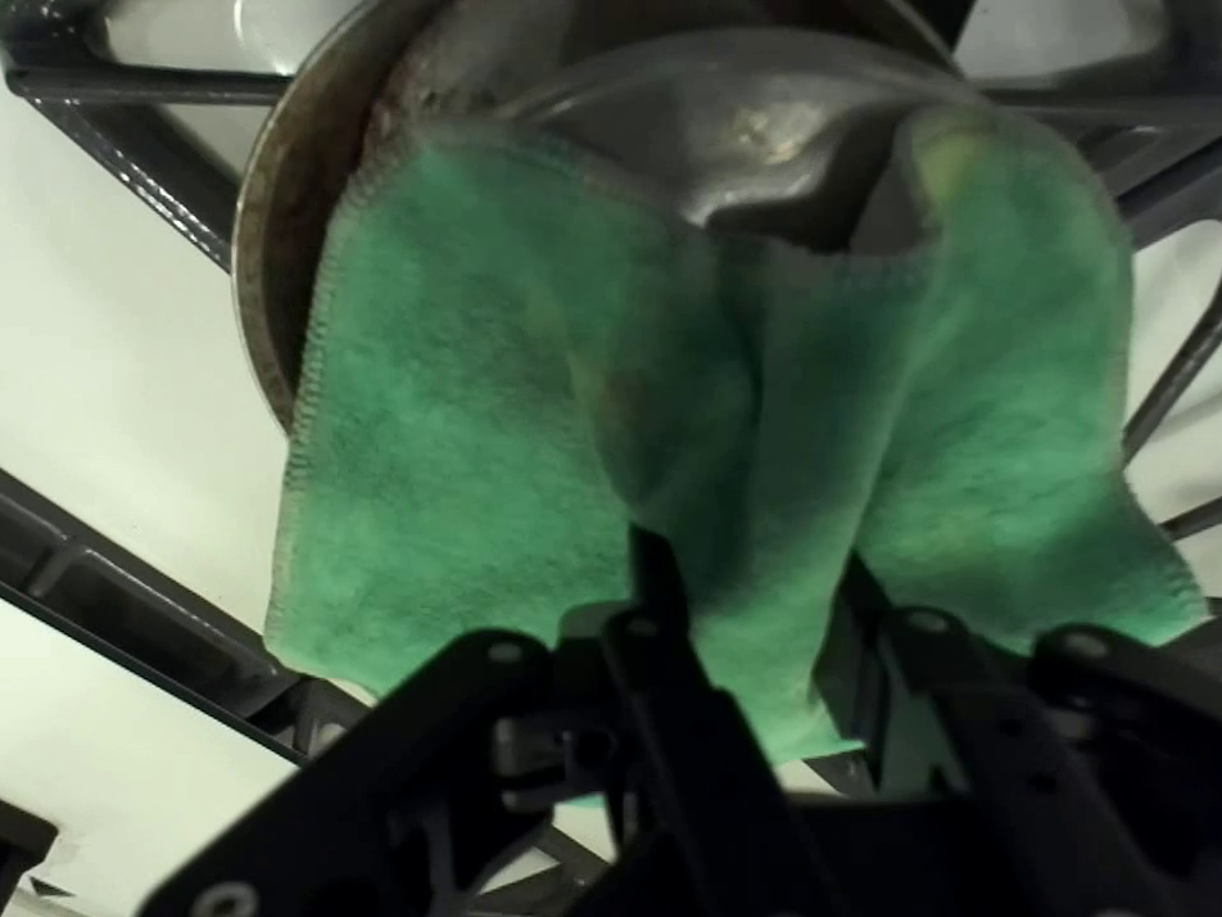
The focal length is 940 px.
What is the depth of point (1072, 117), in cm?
22.9
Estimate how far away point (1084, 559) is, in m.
0.16
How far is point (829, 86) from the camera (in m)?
0.13
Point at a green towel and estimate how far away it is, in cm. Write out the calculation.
Pixel: (594, 367)
Edges: (291, 452), (1118, 426)
Span in pixels = √((1118 − 291)² + (452 − 426)²) = 827 px
Actual span ≈ 13.2 cm
Distance = focal length × actual span / span in pixels = 940 × 13.2 / 827 = 15.0 cm
